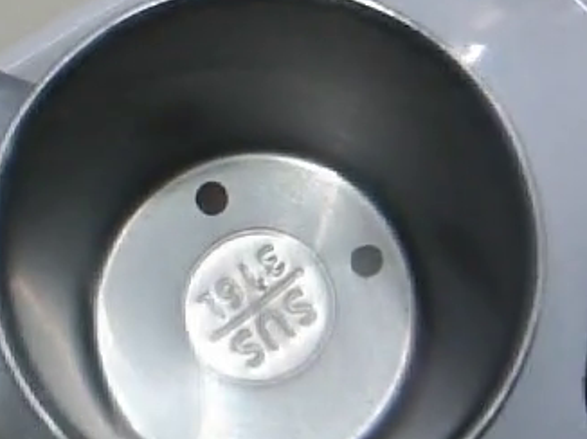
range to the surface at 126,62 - 0.166 meters.
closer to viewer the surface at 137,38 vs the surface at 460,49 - The surface at 137,38.
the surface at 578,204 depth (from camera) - 0.240 meters.
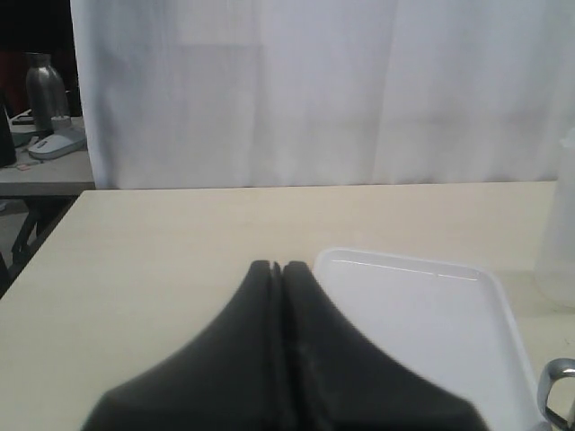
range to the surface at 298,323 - 0.084 meters.
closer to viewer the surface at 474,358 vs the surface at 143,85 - The surface at 474,358.
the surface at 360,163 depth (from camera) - 0.708 meters.
